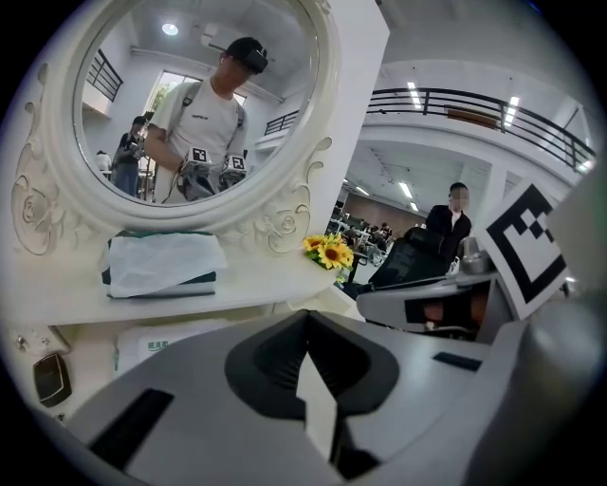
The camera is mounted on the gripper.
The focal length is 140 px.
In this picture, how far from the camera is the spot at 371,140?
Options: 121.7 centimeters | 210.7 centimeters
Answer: 210.7 centimeters
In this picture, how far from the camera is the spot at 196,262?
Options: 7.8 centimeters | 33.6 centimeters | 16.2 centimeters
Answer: 16.2 centimeters
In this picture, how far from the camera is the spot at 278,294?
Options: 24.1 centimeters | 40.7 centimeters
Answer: 24.1 centimeters
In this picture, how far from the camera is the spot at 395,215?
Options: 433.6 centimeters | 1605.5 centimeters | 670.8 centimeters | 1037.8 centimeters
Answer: 433.6 centimeters
